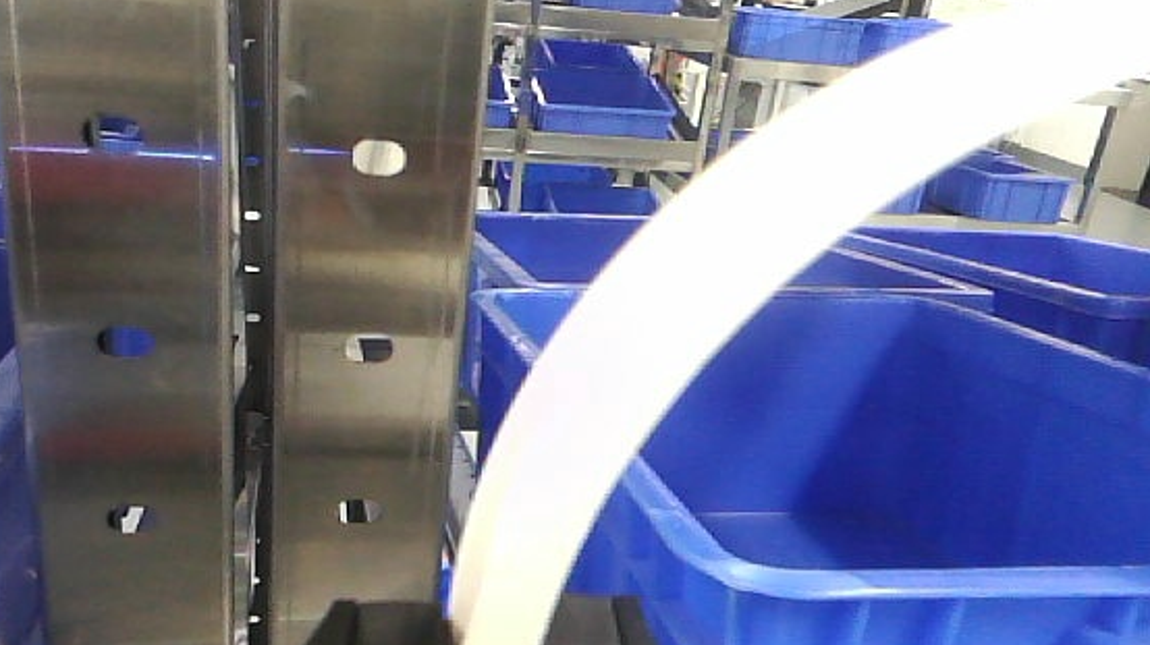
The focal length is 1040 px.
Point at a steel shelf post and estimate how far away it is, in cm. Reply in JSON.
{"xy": [135, 341], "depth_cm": 24.4}
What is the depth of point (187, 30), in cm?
21.4
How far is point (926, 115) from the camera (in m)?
0.08
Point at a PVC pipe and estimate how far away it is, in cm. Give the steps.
Pixel: (737, 214)
Endpoints: (458, 641), (1030, 0)
Apparent span = √((1030 - 458)² + (641 - 0)²) = 859 px
Actual span ≈ 7.3 cm
Distance = focal length × actual span / apparent span = 1040 × 7.3 / 859 = 8.8 cm
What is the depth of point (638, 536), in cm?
32.6
